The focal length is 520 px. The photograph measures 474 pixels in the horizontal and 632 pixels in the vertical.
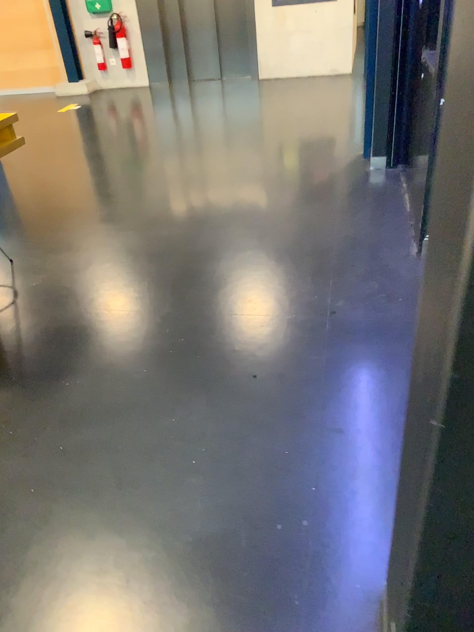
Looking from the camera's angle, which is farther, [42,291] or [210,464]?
[42,291]

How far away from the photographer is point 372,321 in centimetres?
220

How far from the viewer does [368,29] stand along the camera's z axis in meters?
3.51

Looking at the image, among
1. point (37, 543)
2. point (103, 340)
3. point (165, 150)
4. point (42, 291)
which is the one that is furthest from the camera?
point (165, 150)

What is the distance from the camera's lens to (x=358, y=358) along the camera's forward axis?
79.1 inches

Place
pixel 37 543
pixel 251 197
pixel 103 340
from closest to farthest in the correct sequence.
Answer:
pixel 37 543, pixel 103 340, pixel 251 197

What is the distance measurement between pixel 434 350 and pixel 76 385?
164 cm

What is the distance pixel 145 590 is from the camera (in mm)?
1330

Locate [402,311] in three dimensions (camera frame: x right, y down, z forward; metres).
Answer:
(0.71, 0.01, 2.25)

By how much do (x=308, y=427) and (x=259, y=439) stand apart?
171 millimetres

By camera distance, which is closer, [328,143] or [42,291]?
[42,291]

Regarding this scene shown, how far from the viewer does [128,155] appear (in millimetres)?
4527

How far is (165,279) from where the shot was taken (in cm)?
268

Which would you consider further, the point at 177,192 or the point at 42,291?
the point at 177,192

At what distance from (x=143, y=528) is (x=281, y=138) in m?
3.79

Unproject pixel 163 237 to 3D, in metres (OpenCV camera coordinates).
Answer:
(-0.43, -0.43, 3.12)

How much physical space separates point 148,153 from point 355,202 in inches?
81.8

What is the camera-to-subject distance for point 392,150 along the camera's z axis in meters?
3.79

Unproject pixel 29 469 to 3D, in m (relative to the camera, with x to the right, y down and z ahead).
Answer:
(-0.67, 0.52, 1.71)

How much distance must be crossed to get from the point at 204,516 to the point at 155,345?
2.87 feet

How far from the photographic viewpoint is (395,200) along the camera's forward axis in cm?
325

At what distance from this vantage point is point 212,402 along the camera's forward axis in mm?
1889

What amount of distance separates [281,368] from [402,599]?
1.15 metres
